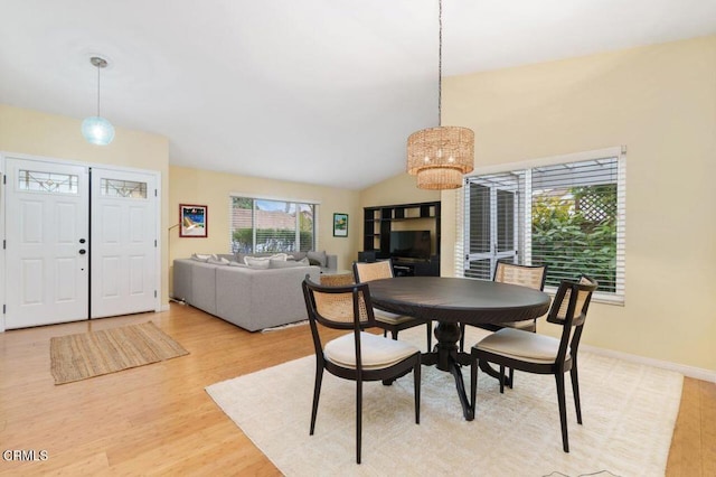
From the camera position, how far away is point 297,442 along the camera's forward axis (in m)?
1.72

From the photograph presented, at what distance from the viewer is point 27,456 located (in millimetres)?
1615

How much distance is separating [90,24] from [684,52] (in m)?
4.85

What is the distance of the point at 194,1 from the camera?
8.04 ft

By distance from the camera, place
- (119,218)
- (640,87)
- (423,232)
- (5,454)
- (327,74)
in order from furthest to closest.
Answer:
(423,232) → (119,218) → (327,74) → (640,87) → (5,454)

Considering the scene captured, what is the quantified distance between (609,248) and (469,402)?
2.12 metres

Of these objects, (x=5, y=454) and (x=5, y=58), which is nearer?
(x=5, y=454)

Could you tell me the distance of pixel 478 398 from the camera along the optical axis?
2.21 meters

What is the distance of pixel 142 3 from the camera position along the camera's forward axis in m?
2.47

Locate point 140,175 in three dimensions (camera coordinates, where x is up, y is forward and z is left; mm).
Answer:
(879, 4508, 3026)

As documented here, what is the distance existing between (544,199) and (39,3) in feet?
15.3

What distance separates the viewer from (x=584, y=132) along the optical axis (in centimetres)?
310

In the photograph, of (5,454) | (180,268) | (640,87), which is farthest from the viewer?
(180,268)

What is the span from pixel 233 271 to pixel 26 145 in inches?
109

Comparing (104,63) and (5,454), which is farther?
(104,63)

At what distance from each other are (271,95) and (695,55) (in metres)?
4.03

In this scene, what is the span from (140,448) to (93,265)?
346cm

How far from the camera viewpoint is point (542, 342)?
1948 mm

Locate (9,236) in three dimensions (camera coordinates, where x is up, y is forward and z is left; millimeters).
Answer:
(19, 3666, 3942)

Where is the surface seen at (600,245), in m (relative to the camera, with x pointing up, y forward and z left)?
(-0.07, 3.07, -2.30)

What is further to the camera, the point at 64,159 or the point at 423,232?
the point at 423,232

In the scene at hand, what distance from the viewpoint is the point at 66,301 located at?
401 cm

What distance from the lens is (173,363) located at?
2.79 metres
